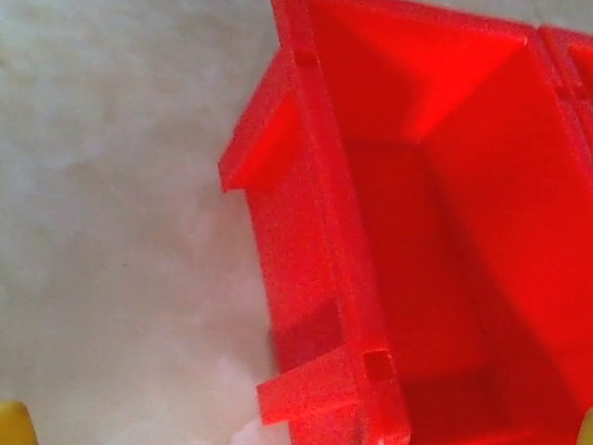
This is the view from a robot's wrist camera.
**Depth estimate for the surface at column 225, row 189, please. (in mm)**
about 220mm

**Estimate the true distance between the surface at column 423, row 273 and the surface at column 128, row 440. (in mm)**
about 140mm

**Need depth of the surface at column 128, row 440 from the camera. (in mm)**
about 170mm

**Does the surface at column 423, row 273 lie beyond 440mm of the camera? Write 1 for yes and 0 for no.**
0

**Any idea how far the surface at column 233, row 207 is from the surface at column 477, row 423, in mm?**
about 134mm

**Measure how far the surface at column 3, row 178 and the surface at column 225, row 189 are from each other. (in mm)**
about 80mm

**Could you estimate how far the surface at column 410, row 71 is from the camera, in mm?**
about 223mm

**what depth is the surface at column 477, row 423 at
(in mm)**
about 222mm

